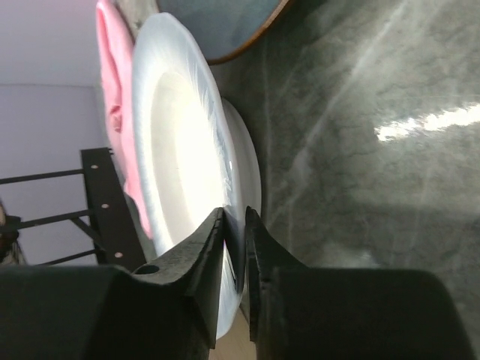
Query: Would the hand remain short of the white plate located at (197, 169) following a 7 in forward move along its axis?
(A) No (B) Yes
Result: (A)
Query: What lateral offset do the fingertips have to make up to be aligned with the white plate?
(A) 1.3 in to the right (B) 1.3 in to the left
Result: (B)
